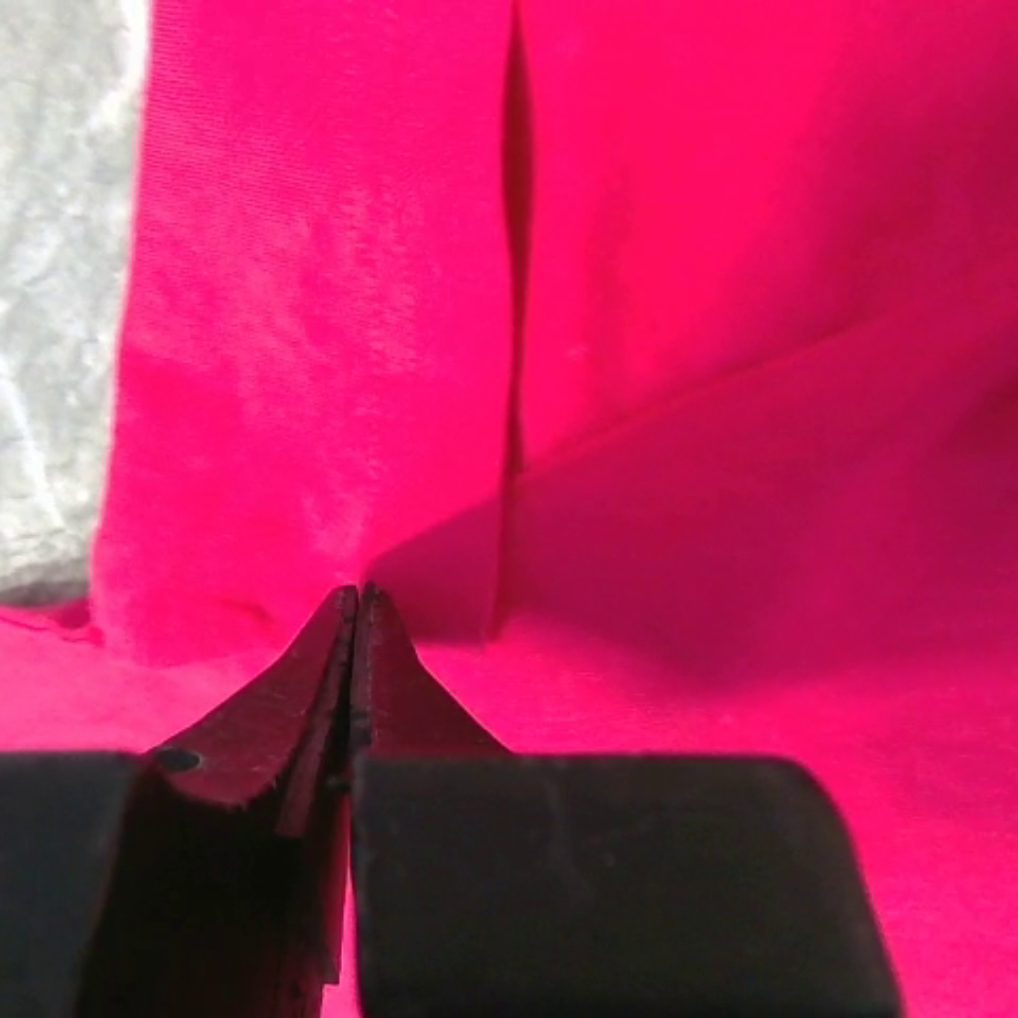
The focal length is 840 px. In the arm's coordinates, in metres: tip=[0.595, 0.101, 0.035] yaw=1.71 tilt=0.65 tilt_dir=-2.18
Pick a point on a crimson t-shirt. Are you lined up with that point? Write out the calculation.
Crimson t-shirt: pixel (713, 319)
Going straight down, the gripper lands at: (388, 582)
Error right in the image ≈ 0.050 m
Error up in the image ≈ 0.056 m
Image right, in the arm's axes = (cos(yaw), sin(yaw)) = (cos(1.71), sin(1.71)) = (-0.139, 0.990)
Image up, in the arm's axes = (-sin(yaw), cos(yaw)) = (-0.990, -0.139)
Move = error right × image right + error up × image up = 0.050 × (-0.139, 0.990) + 0.056 × (-0.990, -0.139) = (-0.062, 0.042) m
Goal = tip + move = (0.595, 0.101) + (-0.062, 0.042) = (0.533, 0.143) m
Length of the move = √((-0.062)² + 0.042²) = 0.075 m
Lined up (within 0.02 m)? 0.075 ≥ 0.02, so no
